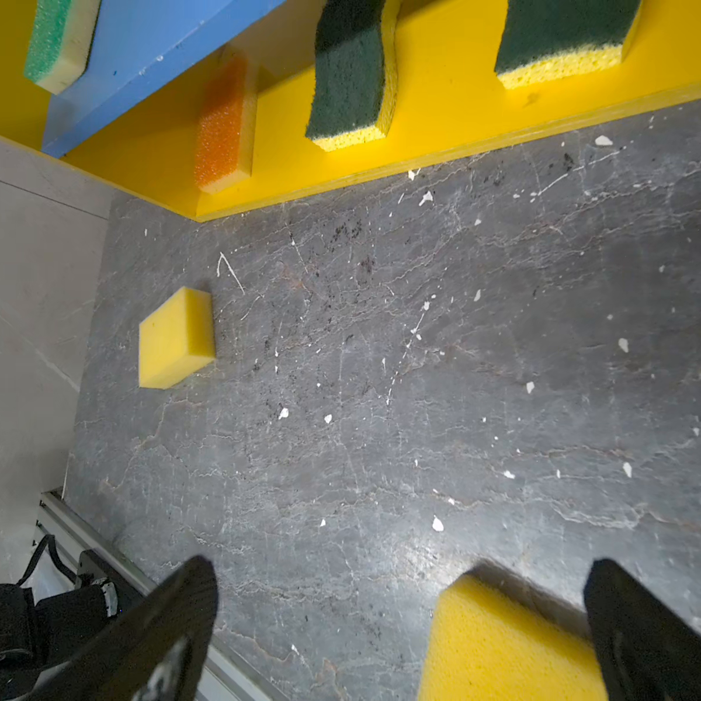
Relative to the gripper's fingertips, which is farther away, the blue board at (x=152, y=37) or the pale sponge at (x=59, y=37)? The pale sponge.
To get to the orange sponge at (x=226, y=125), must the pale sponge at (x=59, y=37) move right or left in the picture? Right.
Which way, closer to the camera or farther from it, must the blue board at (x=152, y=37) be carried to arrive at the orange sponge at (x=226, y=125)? Farther.
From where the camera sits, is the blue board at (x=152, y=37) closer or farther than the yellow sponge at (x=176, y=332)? Closer.
